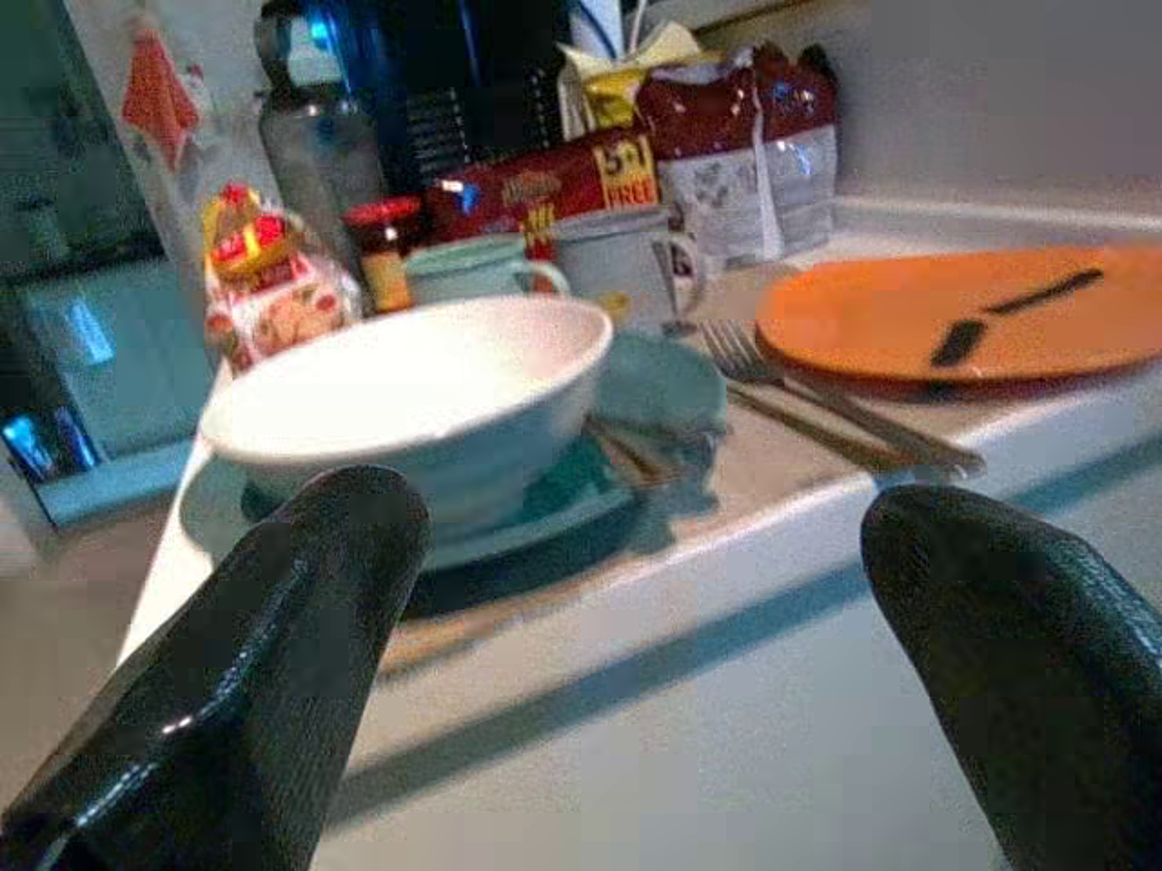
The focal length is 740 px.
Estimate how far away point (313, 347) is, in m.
0.329
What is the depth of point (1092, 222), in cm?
43.7
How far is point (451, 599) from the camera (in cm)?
24.8
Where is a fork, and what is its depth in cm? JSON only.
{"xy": [739, 362], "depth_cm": 40.7}
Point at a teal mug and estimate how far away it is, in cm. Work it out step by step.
Location: (485, 264)
Opposite edges: (407, 273), (548, 263)
Size in the image = √((548 − 407)² + (273 − 263)²) = 141 px
Real size ≈ 8.4 cm
Distance from the camera = focal length × real size / size in the image = 740 × 8.4 / 141 = 44.1 cm
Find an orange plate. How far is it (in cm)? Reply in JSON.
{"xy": [1108, 318], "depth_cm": 36.0}
